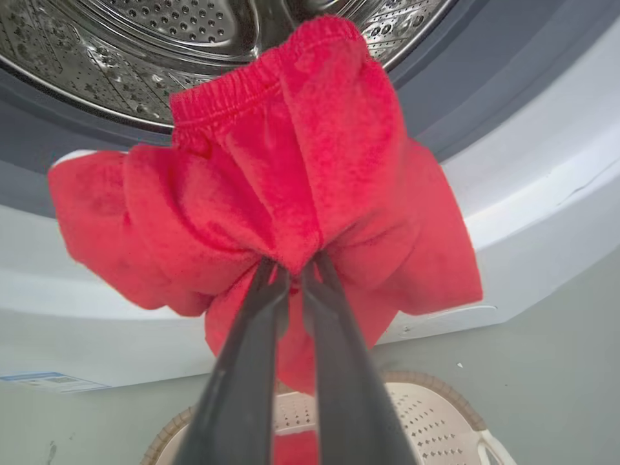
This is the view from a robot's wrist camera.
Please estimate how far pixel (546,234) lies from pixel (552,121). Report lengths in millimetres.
88 millimeters.
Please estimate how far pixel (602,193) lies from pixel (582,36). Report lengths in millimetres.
106 millimeters.
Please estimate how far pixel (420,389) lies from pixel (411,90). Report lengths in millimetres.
259 millimeters.
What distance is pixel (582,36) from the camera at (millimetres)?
124 millimeters.
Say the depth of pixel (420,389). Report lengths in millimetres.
300 millimeters.
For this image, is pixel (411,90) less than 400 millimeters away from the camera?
Yes.
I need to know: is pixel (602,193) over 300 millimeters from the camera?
No.
